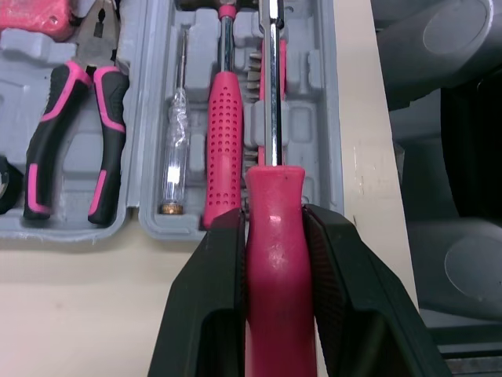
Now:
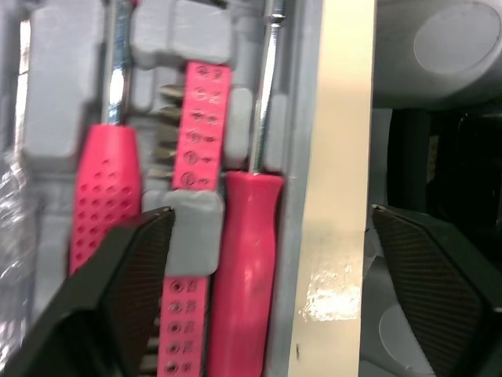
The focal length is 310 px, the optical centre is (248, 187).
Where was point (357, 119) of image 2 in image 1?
[369, 64]
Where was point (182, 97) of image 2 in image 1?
[261, 57]
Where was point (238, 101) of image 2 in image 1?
[291, 56]
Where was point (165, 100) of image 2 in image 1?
[252, 61]
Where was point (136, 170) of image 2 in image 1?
[239, 94]
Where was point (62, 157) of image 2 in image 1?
[203, 88]
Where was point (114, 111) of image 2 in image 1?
[226, 66]
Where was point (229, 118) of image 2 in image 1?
[287, 64]
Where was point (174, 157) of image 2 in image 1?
[259, 87]
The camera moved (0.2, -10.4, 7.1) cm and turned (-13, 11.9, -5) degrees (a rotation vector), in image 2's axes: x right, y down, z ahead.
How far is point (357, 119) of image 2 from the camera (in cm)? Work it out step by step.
In image 1: (369, 64)
Lens distortion: small
Without the rotation = (369, 64) rotated by (13, -11.9, 5) degrees = (323, -6)
Parallax in y = -6 - 119 = -125 px
Pixels from centre = -6 - 187 = -193 px
Depth = (focal length * move down - pixels from centre * move ahead) / parallax = (310 * (-10.4) - (-193) * 7.1) / (-125) = (-3224 - (-1370.3)) / (-125) = -1853.7 / (-125) = 14.8 cm
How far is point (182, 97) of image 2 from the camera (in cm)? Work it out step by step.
In image 1: (261, 57)
Lens distortion: small
Without the rotation = (261, 57) rotated by (13, -11.9, 5) degrees = (210, -39)
Parallax in y = -39 - 97 = -136 px
Pixels from centre = -39 - 187 = -226 px
Depth = (focal length * move down - pixels from centre * move ahead) / parallax = (310 * (-10.4) - (-226) * 7.1) / (-136) = (-3224 - (-1604.6)) / (-136) = -1619.4 / (-136) = 11.9 cm
